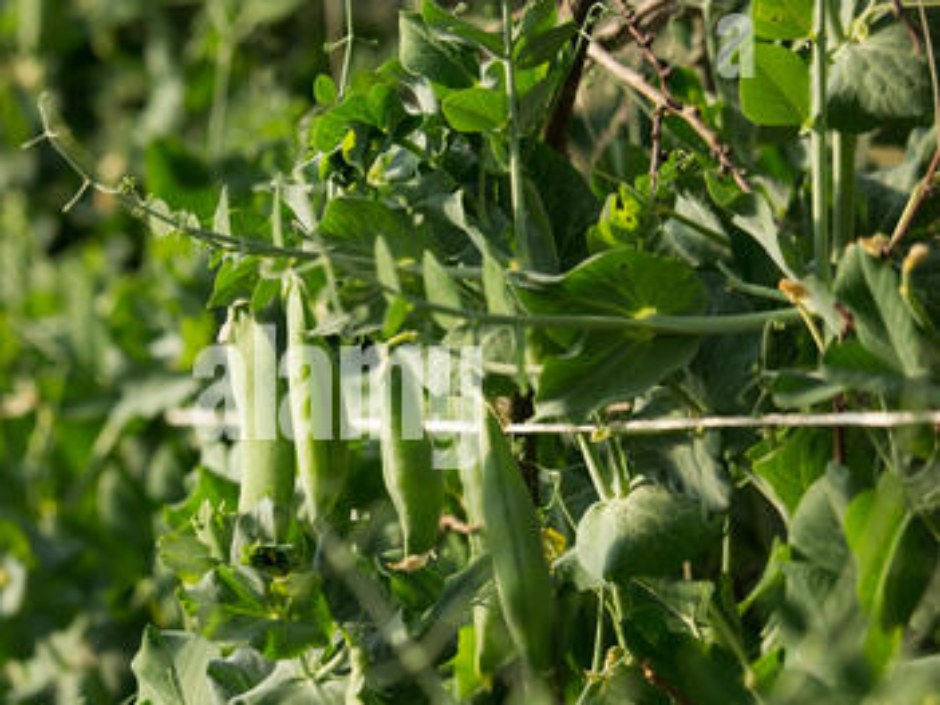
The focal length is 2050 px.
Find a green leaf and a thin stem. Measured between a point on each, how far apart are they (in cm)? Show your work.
Green leaf: pixel (614, 352), depth ≈ 62.0 cm
Thin stem: pixel (413, 269), depth ≈ 63.6 cm
Difference across the image ≈ 6.6 cm
Depth difference = 63.6 - 62.0 = 1.6 cm
Total distance = √(difference across the image² + depth difference²) = √(6.6² + 1.6²) = 6.8 cm
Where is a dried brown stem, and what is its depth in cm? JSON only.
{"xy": [670, 108], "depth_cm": 67.8}
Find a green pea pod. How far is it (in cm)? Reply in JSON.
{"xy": [515, 550], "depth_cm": 61.2}
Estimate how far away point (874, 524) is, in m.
0.577
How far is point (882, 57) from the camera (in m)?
0.639
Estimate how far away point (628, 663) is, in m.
0.637
